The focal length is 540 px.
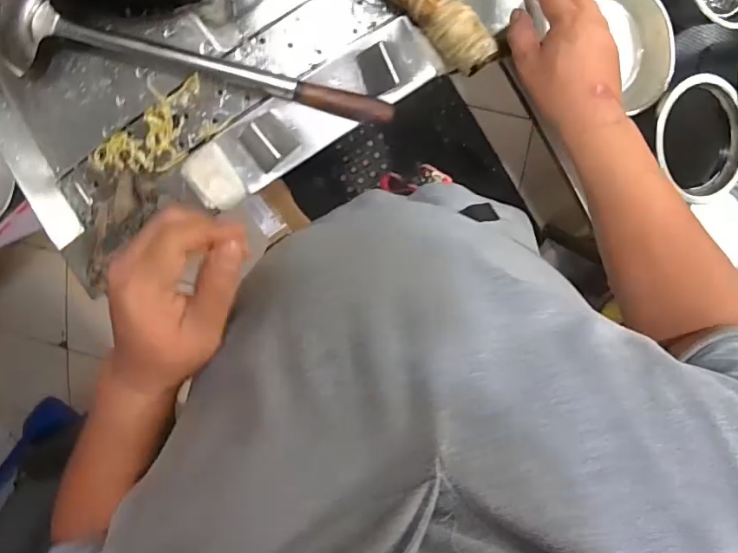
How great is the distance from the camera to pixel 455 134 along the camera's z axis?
4.397 ft

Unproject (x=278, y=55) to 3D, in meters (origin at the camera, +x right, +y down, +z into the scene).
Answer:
(-0.109, -0.255, 0.582)

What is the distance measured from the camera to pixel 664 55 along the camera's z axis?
0.537 meters

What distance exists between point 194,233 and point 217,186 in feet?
1.029

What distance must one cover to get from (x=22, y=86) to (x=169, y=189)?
0.849ft

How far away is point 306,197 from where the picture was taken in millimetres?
1343

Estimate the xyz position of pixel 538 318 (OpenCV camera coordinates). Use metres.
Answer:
(0.088, 0.024, 0.270)

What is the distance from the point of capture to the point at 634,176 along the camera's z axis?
0.349 m

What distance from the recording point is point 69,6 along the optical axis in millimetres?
528

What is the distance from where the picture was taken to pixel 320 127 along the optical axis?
1.837 ft

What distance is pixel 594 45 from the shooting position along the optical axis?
354 mm

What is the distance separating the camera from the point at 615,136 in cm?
36.0

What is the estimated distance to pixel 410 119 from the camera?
1327mm

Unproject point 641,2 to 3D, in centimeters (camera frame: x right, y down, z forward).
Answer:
(34.2, -32.7, 53.4)
